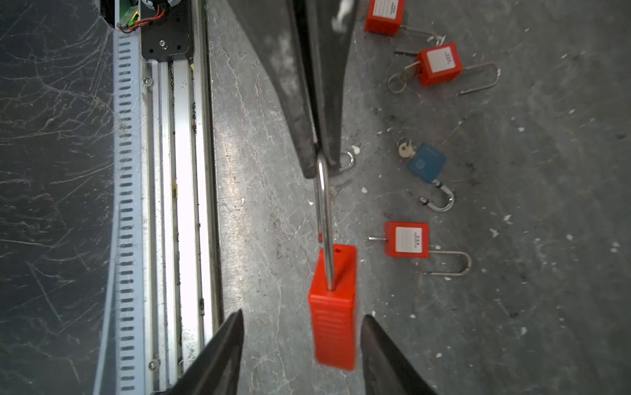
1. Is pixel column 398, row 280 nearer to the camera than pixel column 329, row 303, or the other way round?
pixel column 329, row 303
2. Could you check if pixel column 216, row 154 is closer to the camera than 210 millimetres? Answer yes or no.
no
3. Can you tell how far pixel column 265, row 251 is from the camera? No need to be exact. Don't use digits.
two hundred eighty-eight millimetres
